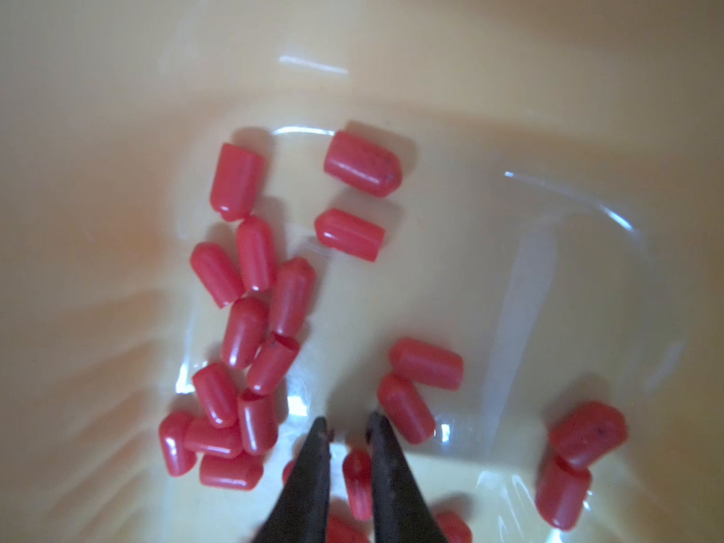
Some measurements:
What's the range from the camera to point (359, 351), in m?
Somewhere near 0.091 metres.
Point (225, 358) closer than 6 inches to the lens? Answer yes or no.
yes
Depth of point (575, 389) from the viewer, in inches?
Somewhere near 3.5 inches.
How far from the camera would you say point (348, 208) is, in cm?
Approximately 8.3 centimetres.
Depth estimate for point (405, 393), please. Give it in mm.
88 millimetres from the camera.
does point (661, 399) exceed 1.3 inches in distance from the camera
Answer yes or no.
yes
